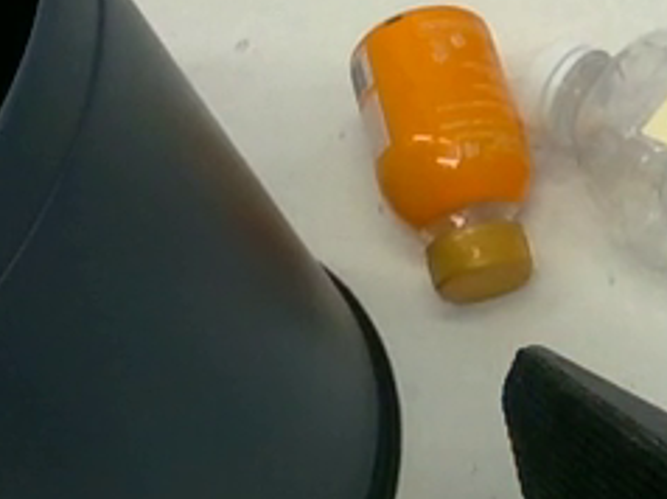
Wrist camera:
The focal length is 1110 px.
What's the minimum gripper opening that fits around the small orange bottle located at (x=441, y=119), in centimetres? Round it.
6 cm.
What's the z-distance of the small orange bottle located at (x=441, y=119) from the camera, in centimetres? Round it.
44 cm.
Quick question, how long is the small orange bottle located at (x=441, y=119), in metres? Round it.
0.12 m.
